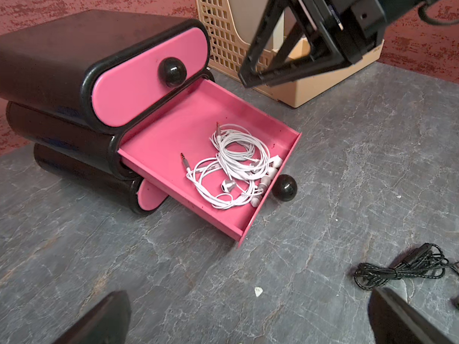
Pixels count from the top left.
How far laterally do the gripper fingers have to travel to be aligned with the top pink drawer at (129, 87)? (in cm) 11.9 cm left
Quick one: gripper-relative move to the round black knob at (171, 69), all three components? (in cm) 8.3 cm left, 4.6 cm up, 21.8 cm forward
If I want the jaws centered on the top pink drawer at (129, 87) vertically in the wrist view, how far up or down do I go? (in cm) 3.3 cm up
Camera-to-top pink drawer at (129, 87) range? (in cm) 24.9 cm
